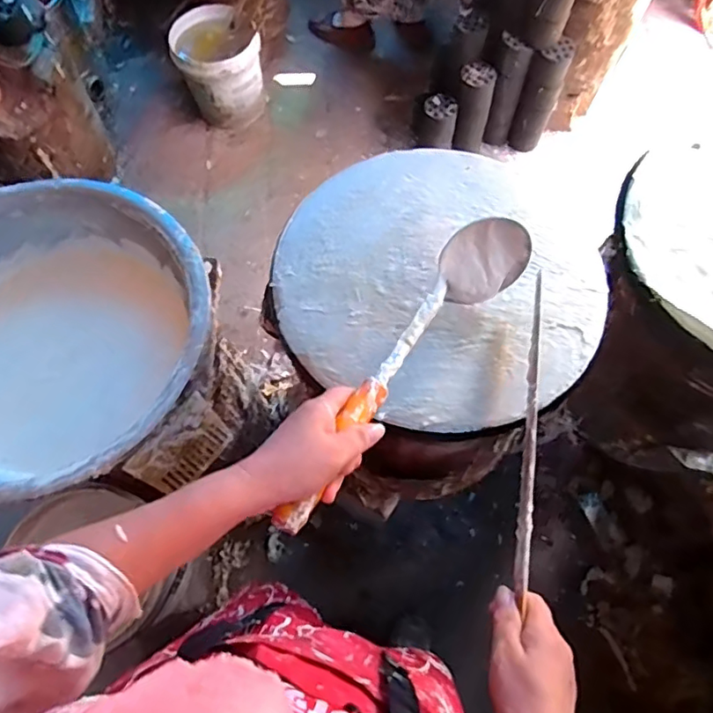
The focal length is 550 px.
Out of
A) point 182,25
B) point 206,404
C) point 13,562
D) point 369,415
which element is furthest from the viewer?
point 182,25

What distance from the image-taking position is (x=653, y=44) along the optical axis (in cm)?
211.7

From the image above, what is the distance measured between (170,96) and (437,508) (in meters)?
1.608

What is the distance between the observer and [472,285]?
0.576m

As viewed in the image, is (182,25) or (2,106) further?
(182,25)

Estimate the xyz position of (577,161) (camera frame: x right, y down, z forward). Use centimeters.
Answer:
(71.4, -63.1, 179.0)

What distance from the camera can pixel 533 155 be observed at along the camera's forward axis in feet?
5.904

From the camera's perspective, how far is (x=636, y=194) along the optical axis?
676 millimetres

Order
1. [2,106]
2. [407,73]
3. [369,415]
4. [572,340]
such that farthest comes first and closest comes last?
[407,73]
[2,106]
[572,340]
[369,415]

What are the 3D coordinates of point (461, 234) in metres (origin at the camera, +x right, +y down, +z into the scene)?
(0.105, -0.122, 0.552)

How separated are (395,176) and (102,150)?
1.340 m

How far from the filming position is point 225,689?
209 millimetres

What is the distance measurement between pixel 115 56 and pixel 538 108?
61.54 inches

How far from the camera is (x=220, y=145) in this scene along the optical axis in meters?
1.836

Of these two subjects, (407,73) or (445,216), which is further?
(407,73)

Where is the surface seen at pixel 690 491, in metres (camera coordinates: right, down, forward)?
(0.727, 0.294, 1.203)

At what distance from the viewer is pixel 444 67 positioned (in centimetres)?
159.2

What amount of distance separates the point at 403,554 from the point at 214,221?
3.587 feet

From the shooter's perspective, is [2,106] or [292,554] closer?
[292,554]

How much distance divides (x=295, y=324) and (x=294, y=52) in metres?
1.820

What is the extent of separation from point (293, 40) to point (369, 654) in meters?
2.131

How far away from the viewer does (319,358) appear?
59.2 cm

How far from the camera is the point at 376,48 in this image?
2.024m
